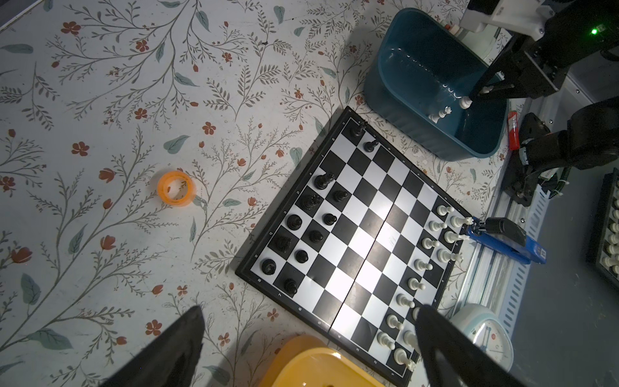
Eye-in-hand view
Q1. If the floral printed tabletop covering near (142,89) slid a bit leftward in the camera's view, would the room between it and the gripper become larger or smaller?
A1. larger

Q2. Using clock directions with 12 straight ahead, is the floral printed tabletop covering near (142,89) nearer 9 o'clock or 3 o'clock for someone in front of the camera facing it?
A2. 3 o'clock

